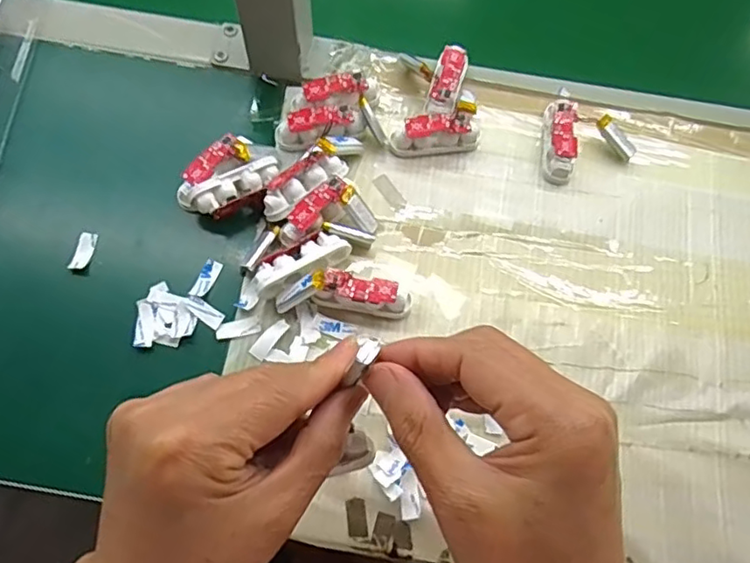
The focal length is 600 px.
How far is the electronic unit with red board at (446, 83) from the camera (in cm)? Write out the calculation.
Endpoints: (458, 45), (437, 113)
Physical span ≈ 5.1 cm
Span in the image = √((458 − 437)² + (113 − 45)²) = 71 px
Depth = focal length × physical span / span in the image = 600 × 5.1 / 71 = 43.1 cm
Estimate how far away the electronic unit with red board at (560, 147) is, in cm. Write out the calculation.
Endpoints: (560, 98), (559, 185)
Physical span ≈ 6.0 cm
Span in the image = √((560 − 559)² + (185 − 98)²) = 87 px
Depth = focal length × physical span / span in the image = 600 × 6.0 / 87 = 41.4 cm
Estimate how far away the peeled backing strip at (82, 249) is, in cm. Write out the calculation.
Endpoints: (91, 232), (76, 271)
Physical span ≈ 2.6 cm
Span in the image = √((91 − 76)² + (271 − 232)²) = 42 px
Depth = focal length × physical span / span in the image = 600 × 2.6 / 42 = 37.1 cm
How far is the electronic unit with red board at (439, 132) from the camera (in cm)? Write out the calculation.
Endpoints: (388, 141), (479, 132)
Physical span ≈ 6.3 cm
Span in the image = √((479 − 388)² + (141 − 132)²) = 91 px
Depth = focal length × physical span / span in the image = 600 × 6.3 / 91 = 41.5 cm
